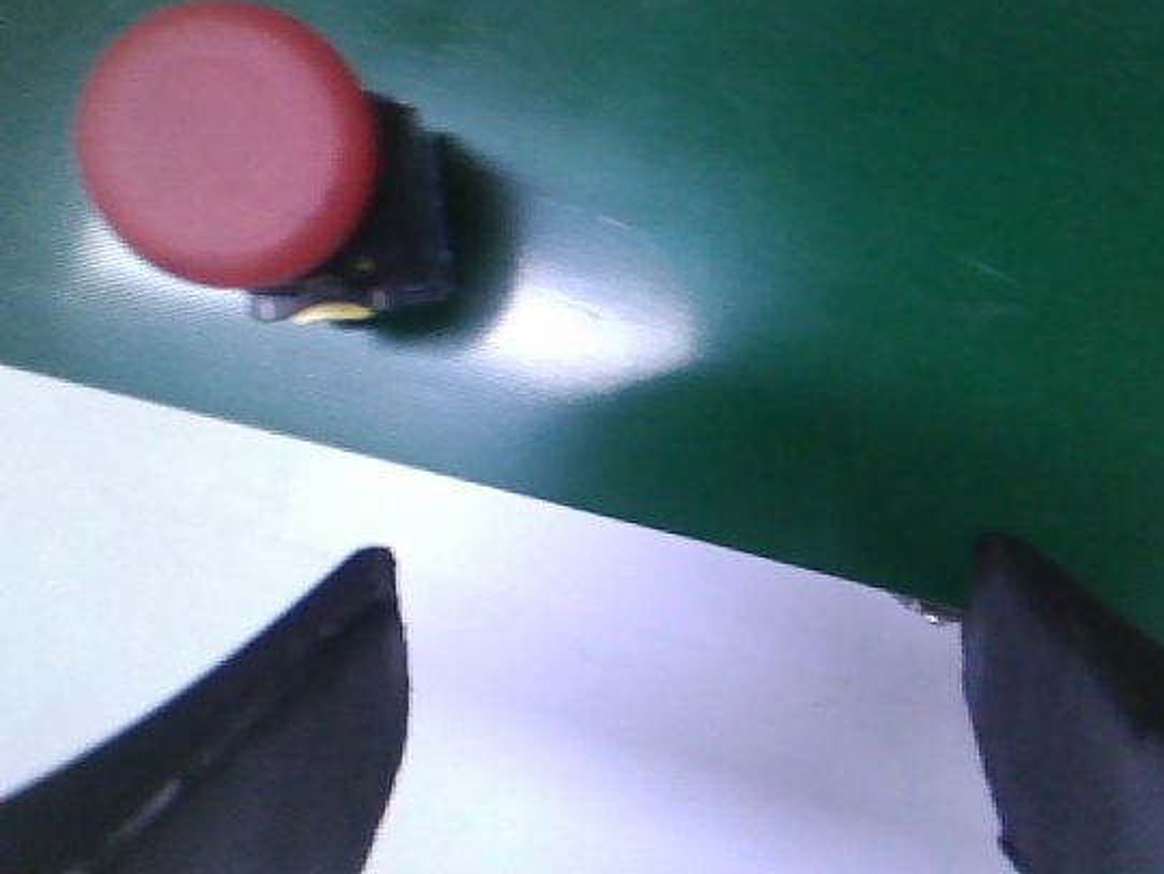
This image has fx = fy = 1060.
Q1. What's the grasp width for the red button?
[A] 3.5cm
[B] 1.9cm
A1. [A] 3.5cm

